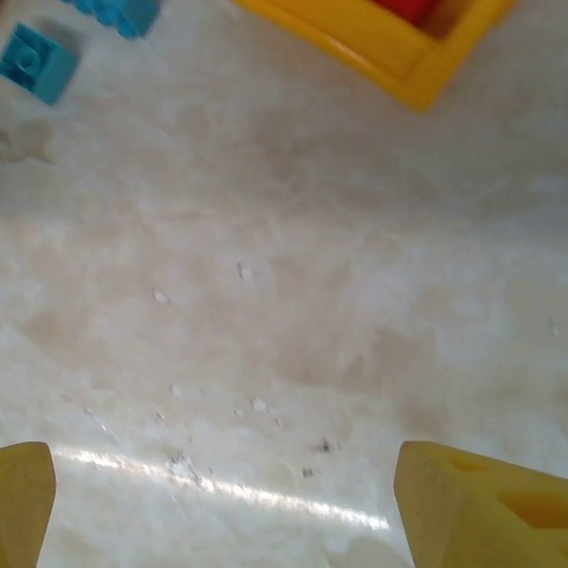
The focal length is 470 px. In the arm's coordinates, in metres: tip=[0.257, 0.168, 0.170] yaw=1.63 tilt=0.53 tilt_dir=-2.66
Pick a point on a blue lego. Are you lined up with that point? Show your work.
Blue lego: at (34, 62)
Going straight down, the gripper lands at: (293, 362)
Error right in the image ≈ -0.141 m
Error up in the image ≈ 0.171 m
Image right, in the arm's axes = (cos(yaw), sin(yaw)) = (cos(1.63), sin(1.63)) = (-0.059, 0.998)
Image up, in the arm's axes = (-sin(yaw), cos(yaw)) = (-0.998, -0.059)
Move = error right · image right + error up · image up = -0.141 · (-0.059, 0.998) + 0.171 · (-0.998, -0.059) = (-0.162, -0.151) m
Goal = tip + move = (0.257, 0.168) + (-0.162, -0.151) = (0.095, 0.017) m
Length of the move = √((-0.162)² + (-0.151)²) = 0.221 m
Lined up (within 0.02 m)? 0.221 ≥ 0.02, so no
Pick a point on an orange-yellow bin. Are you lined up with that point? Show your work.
Orange-yellow bin: at (375, 36)
Going straight down, the gripper lands at: (293, 362)
Error right in the image ≈ 0.042 m
Error up in the image ≈ 0.150 m
Image right, in the arm's axes = (cos(yaw), sin(yaw)) = (cos(1.63), sin(1.63)) = (-0.059, 0.998)
Image up, in the arm's axes = (-sin(yaw), cos(yaw)) = (-0.998, -0.059)
Move = error right · image right + error up · image up = 0.042 · (-0.059, 0.998) + 0.150 · (-0.998, -0.059) = (-0.152, 0.033) m
Goal = tip + move = (0.257, 0.168) + (-0.152, 0.033) = (0.105, 0.201) m
Length of the move = √((-0.152)² + 0.033²) = 0.156 m
Lined up (within 0.02 m)? 0.156 ≥ 0.02, so no
